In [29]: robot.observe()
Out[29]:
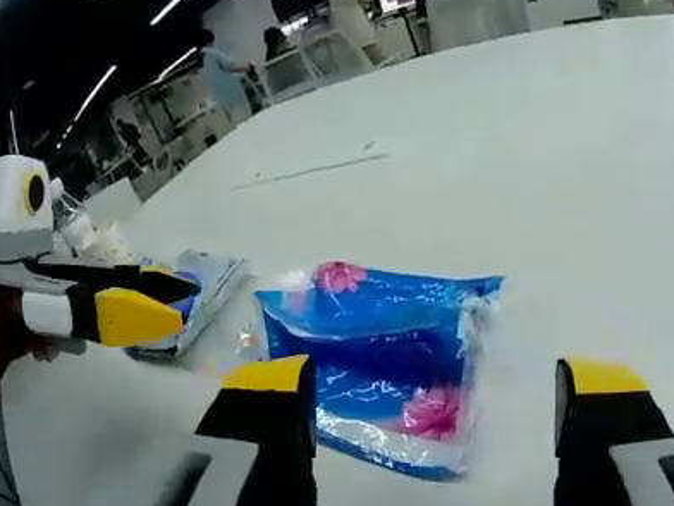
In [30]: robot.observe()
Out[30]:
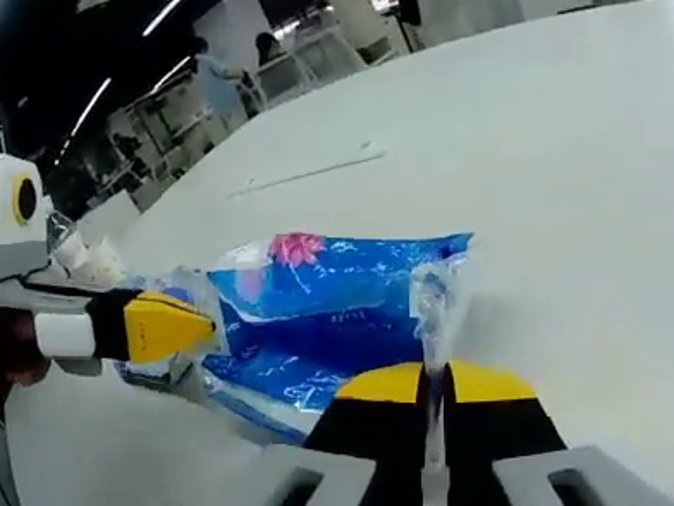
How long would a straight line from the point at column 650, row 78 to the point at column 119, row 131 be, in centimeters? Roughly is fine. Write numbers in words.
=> five hundred eighty-eight centimetres
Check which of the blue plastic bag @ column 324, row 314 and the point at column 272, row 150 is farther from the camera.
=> the point at column 272, row 150
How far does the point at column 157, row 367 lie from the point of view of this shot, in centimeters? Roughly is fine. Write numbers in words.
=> twenty-five centimetres
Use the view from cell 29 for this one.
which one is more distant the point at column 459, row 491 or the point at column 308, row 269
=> the point at column 308, row 269
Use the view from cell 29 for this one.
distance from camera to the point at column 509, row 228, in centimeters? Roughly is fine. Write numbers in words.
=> twenty-one centimetres
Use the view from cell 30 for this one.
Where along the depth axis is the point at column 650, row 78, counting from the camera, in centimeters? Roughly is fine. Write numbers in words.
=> twenty-three centimetres
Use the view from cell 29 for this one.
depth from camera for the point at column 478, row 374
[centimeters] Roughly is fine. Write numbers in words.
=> fifteen centimetres
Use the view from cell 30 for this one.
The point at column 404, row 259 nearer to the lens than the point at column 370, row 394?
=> no
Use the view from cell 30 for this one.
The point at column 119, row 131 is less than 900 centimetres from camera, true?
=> yes
